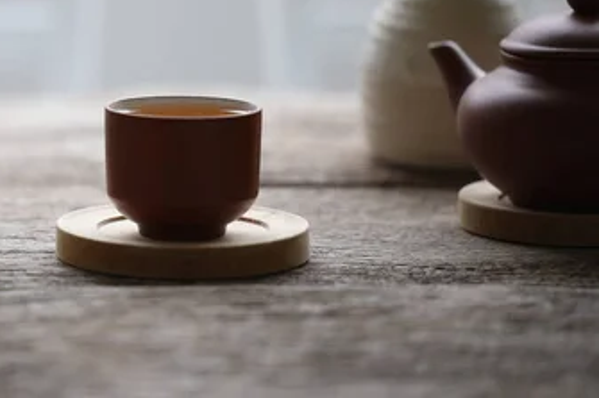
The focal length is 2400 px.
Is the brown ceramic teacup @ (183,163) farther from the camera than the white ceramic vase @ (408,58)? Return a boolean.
False
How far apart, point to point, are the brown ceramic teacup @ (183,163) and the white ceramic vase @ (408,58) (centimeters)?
Approx. 25.5 cm
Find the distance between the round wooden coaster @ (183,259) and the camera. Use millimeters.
Approx. 909 mm
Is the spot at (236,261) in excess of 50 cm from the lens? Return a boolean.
True
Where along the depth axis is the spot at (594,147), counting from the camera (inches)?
Approx. 37.3 in
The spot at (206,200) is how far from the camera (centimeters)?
Approx. 90.8 cm
